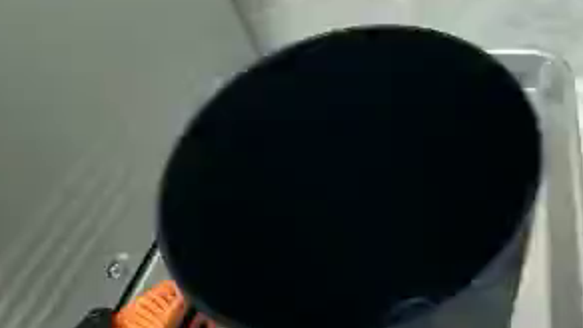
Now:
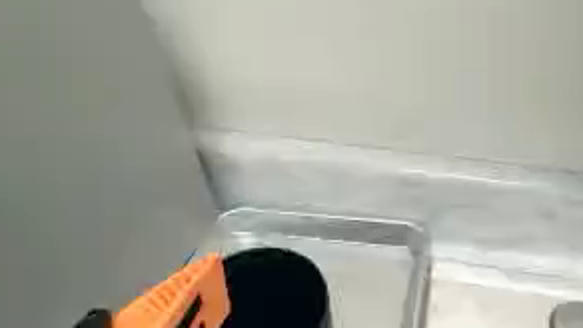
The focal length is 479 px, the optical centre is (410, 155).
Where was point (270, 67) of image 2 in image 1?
out of view
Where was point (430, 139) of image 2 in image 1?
out of view
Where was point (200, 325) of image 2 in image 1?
on the gripper
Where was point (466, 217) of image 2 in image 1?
out of view
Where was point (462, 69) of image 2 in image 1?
out of view
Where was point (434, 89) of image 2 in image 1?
out of view
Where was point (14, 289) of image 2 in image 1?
out of view
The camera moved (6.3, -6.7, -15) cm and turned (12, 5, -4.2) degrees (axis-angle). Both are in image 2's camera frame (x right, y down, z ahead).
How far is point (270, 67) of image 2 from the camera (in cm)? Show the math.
Same point in image 1: out of view, so can't triangulate
Estimated depth ≈ 46.8 cm
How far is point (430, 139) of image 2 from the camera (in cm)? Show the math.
Same point in image 1: out of view, so can't triangulate
Estimated depth ≈ 48.1 cm
